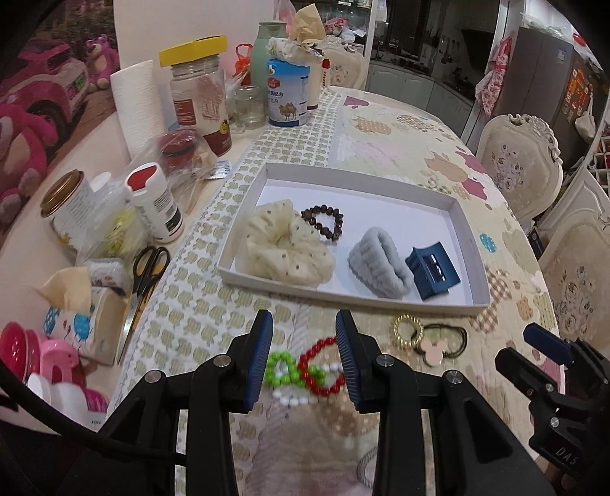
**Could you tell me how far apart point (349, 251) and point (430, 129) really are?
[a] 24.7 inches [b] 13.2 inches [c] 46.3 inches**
a

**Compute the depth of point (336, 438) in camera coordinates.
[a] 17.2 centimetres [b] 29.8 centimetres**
a

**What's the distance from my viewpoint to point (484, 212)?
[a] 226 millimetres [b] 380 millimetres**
b

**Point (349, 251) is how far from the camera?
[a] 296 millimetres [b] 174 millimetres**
a

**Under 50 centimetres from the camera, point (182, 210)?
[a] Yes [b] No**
a

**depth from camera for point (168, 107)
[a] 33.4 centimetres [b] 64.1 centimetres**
a

